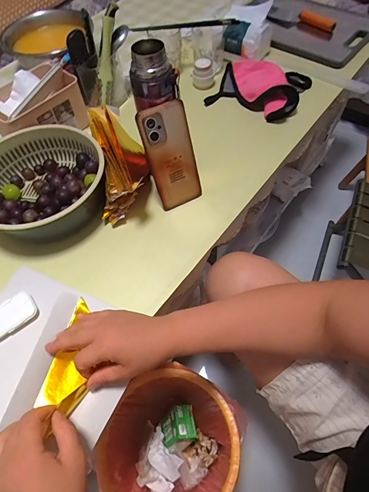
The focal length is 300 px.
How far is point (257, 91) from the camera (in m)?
0.64
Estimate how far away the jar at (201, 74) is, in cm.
69.6
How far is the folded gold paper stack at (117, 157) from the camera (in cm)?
53.3
